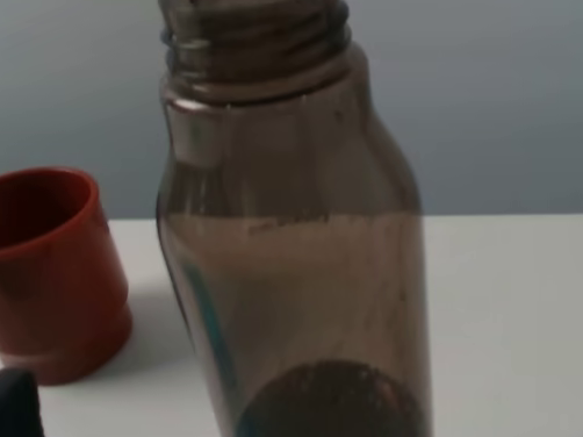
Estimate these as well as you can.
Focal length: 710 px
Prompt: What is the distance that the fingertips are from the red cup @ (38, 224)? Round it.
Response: roughly 27 centimetres

